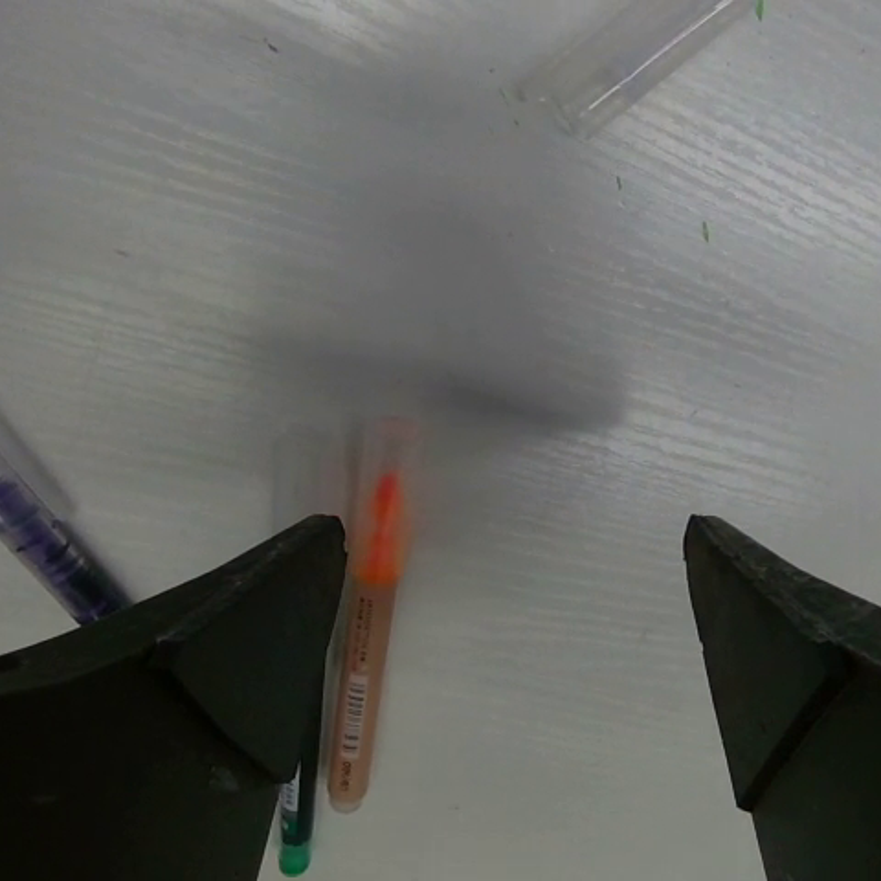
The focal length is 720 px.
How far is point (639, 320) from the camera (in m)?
0.16
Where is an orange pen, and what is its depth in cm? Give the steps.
Pixel: (391, 441)
Opposite edges: (347, 612), (392, 618)
Size in pixels = sqrt((392 - 347)**2 + (618 - 612)**2) = 45 px
Physical size ~ 1.1 cm
Distance from the camera = focal length * physical size / size in pixels = 720 * 1.1 / 45 = 17.6 cm
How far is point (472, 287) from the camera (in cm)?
15.1
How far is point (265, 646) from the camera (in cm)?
10.8
